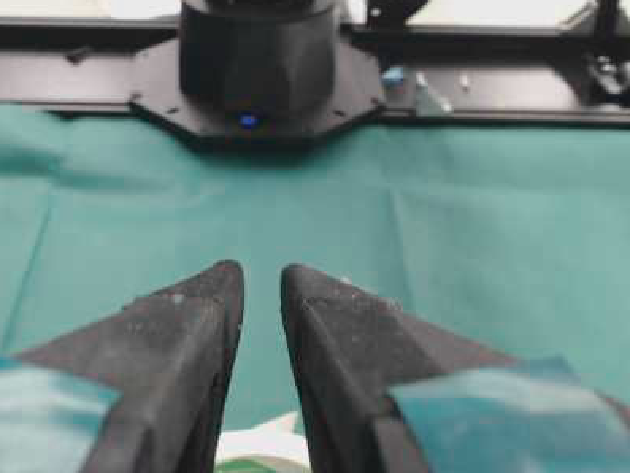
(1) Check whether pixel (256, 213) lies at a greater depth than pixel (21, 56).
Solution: no
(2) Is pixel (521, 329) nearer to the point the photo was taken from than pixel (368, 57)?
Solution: yes
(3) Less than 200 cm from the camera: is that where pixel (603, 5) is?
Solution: yes
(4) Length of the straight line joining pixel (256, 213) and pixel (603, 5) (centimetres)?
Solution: 43.9 cm
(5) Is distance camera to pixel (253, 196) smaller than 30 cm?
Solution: no
